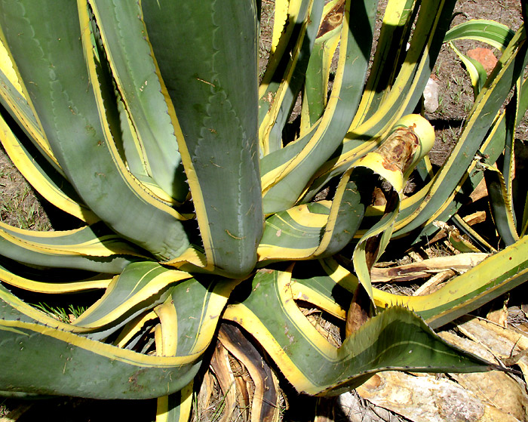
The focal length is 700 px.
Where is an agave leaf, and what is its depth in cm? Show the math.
Position in the image: (353, 352)
Opposite edges: (224, 316), (486, 368)
Apparent size = sqrt((486 - 224)**2 + (368 - 316)**2) = 267 px
True size ~ 64.4 cm
Distance = focal length * true size / apparent size = 700 * 64.4 / 267 = 168.8 cm
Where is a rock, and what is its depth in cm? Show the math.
Position in the image: (431, 96)
Opposite edges: (430, 112), (431, 78)
Apparent size = sqrt((431 - 430)**2 + (112 - 78)**2) = 34 px
True size ~ 12.5 cm
Distance = focal length * true size / apparent size = 700 * 12.5 / 34 = 257.4 cm
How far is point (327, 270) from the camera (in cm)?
190.2
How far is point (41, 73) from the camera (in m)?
1.428
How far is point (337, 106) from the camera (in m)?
1.804
